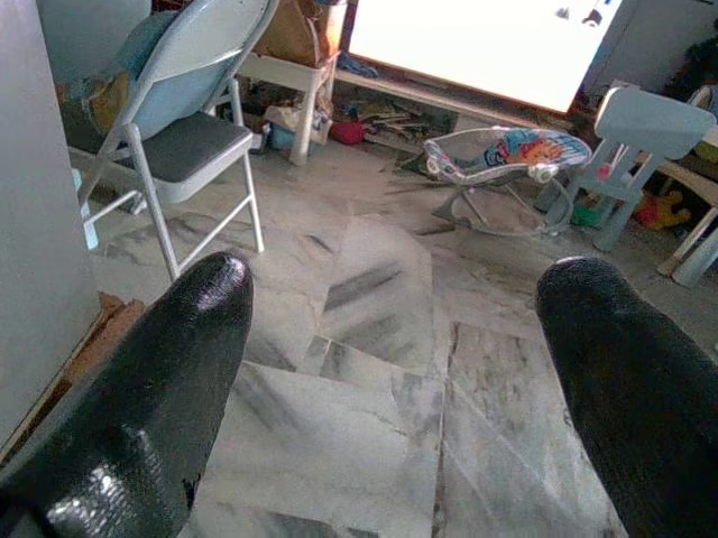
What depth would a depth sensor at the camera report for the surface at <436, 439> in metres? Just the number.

1.02

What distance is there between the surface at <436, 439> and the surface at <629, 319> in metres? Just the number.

1.02

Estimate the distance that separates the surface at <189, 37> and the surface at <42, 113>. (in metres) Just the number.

0.29

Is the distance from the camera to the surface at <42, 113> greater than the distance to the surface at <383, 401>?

Nope

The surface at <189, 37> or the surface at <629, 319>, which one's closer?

surface at <629, 319>

